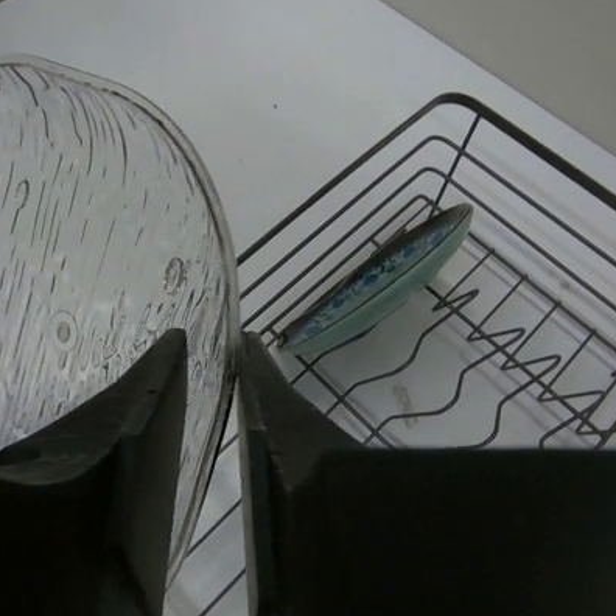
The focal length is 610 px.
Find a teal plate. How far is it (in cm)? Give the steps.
Location: (325, 324)
Endpoints: (298, 353), (472, 209)
Size in pixels = sqrt((472 - 298)^2 + (353 - 209)^2) = 226 px
Actual size ≈ 13.1 cm
Depth = focal length * actual size / size in pixels = 610 * 13.1 / 226 = 35.4 cm
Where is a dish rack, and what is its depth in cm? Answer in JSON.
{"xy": [565, 332], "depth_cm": 45.7}
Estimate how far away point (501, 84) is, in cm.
57.3
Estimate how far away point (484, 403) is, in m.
0.431
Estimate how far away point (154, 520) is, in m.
0.099
